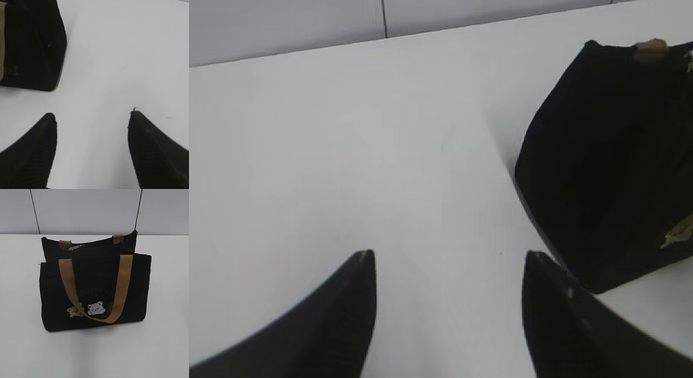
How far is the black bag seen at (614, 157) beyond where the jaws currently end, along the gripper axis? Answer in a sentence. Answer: The fingertips would draw level with the black bag seen at (614, 157) after a forward move of 14.0 centimeters.
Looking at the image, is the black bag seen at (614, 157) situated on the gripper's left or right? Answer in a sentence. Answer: To grasp the black bag seen at (614, 157), the jaws have to slide right.
